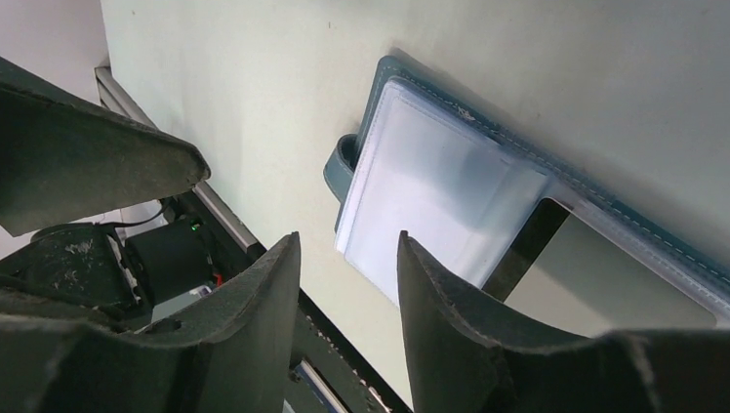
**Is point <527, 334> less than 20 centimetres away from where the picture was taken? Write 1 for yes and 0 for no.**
1

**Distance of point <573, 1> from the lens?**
12.0 centimetres or so.

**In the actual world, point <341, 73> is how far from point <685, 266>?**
Approximately 15.1 centimetres.

